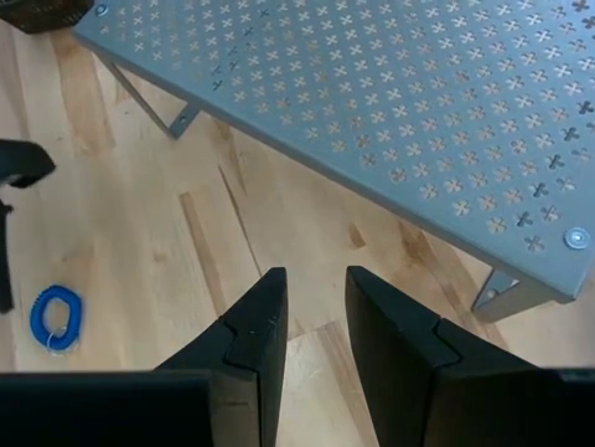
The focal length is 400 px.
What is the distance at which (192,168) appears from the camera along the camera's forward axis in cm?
37.2

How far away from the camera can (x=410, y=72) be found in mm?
213

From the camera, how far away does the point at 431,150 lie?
0.656 feet

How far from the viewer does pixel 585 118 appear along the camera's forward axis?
0.194 m

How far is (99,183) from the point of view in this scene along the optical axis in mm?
380

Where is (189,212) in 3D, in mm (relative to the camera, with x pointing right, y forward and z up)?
(-97, 359, 9)

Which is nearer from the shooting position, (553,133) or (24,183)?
(553,133)

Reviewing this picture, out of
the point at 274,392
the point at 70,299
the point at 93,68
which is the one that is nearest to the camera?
the point at 274,392

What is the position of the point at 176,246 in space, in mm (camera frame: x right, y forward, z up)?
(-106, 350, -20)

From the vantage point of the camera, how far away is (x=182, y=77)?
23.5 centimetres

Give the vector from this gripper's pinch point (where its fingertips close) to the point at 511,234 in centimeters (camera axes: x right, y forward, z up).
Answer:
(8.9, 7.5, 1.3)

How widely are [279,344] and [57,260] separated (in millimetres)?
354

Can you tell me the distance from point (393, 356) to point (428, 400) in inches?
0.50

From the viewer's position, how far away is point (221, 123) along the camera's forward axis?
1.258ft

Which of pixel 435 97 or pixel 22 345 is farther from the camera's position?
pixel 22 345

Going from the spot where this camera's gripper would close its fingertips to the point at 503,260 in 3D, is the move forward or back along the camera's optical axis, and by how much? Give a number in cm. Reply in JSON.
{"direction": "forward", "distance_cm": 7.2}

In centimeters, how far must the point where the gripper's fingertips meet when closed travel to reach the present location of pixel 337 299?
21.4

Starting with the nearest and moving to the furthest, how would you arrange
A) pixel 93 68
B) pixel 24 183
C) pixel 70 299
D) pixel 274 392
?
pixel 274 392 < pixel 24 183 < pixel 70 299 < pixel 93 68

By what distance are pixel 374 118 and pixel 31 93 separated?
1.358ft

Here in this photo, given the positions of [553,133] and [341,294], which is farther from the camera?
[341,294]

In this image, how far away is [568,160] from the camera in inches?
7.47

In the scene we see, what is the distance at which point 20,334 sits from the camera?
0.343 m

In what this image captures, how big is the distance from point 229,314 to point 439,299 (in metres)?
0.263

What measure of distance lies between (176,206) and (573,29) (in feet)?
1.004

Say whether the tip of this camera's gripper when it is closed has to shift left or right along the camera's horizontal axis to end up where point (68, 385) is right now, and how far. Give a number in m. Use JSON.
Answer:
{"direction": "left", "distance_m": 0.027}

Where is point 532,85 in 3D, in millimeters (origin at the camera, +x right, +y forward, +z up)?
(117, 202, 69)

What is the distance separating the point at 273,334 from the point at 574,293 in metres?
0.158
